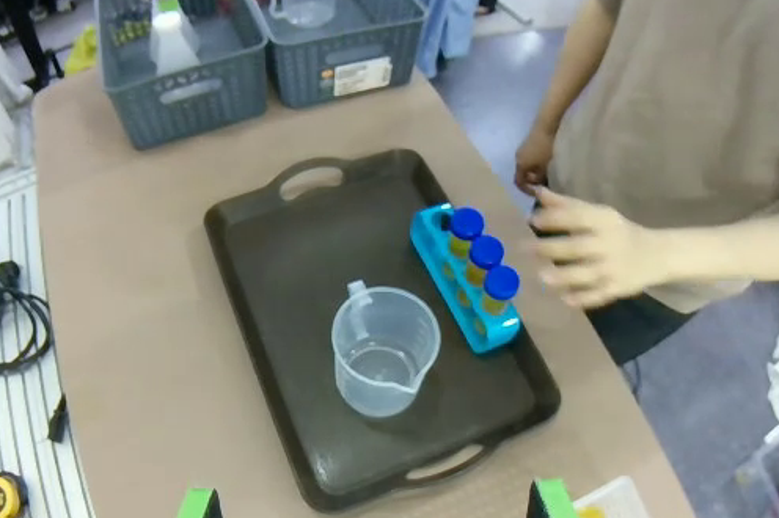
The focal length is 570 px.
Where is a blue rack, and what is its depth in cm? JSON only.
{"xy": [486, 331], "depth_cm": 57.8}
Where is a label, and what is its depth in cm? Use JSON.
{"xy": [368, 74], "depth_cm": 75.8}
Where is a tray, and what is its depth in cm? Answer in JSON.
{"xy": [291, 255], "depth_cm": 66.4}
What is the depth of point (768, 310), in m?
1.751
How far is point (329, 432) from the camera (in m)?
0.576
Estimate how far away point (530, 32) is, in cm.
232.6
